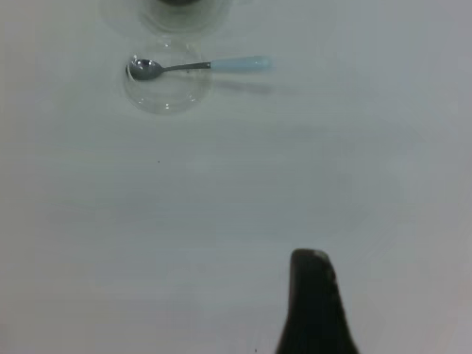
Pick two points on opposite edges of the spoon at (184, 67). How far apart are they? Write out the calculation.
Actual span ≈ 14.5 cm
Edges: (127, 69), (270, 66)
Apparent span = √((270 - 127)² + (69 - 66)²) = 143 px
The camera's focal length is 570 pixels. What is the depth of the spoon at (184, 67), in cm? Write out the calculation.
Depth = focal length × actual span / apparent span = 570 × 14.5 / 143 = 57.8 cm
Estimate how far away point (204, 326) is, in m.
0.45
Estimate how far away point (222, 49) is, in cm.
60.1
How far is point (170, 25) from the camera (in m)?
0.62
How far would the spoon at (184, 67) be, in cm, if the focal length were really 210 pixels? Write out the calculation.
Depth = focal length × actual span / apparent span = 210 × 14.5 / 143 = 21.3 cm
